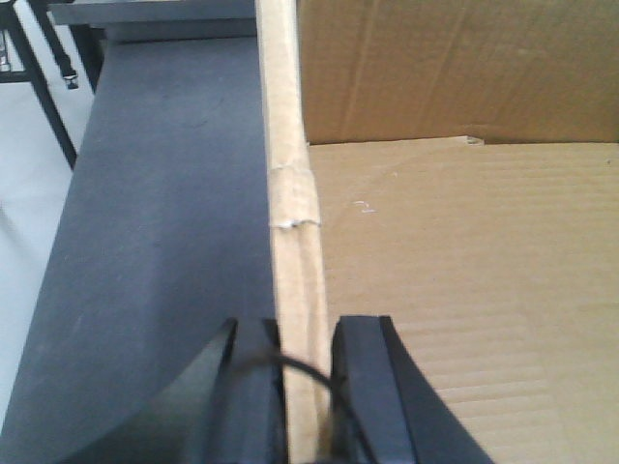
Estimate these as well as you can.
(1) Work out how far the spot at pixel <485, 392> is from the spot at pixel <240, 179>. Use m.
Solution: Roughly 0.499 metres.
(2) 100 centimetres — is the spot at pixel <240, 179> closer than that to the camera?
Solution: yes
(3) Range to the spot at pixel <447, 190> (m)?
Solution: 0.349 metres or so.
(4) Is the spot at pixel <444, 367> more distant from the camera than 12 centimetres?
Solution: yes
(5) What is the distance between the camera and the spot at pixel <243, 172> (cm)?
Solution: Roughly 72.1 centimetres.
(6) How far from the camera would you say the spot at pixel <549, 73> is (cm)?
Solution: The camera is 31.2 centimetres from the spot at pixel <549, 73>.
